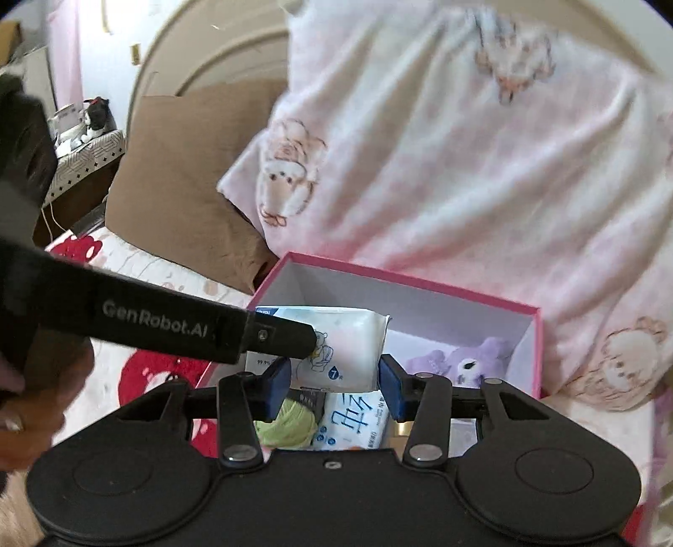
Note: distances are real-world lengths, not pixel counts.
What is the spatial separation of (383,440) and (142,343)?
0.279 meters

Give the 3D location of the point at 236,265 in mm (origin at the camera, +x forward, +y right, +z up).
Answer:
(434, -137, 35)

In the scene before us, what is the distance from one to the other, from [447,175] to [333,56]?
7.14 inches

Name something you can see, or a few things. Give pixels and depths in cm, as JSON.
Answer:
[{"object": "green yarn ball", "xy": [286, 420], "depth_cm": 27.1}, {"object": "purple plush", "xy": [470, 358], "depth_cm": 30.7}, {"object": "open pink box", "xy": [400, 279], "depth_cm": 31.7}]

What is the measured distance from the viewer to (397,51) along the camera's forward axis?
0.242 m

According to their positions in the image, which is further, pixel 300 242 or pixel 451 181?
pixel 300 242

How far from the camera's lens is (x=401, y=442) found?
270mm

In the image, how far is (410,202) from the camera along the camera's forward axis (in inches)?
12.45

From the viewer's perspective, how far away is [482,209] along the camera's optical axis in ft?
0.912

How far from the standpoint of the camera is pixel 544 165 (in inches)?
8.84

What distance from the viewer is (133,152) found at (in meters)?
0.580

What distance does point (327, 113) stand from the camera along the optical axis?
0.306m

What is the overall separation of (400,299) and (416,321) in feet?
0.130

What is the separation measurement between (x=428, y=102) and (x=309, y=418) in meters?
0.331

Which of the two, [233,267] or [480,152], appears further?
[233,267]

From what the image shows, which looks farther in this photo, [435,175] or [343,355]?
[435,175]

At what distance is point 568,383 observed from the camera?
0.920 ft

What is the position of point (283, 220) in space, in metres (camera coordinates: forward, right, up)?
(0.390, -0.062, 0.087)
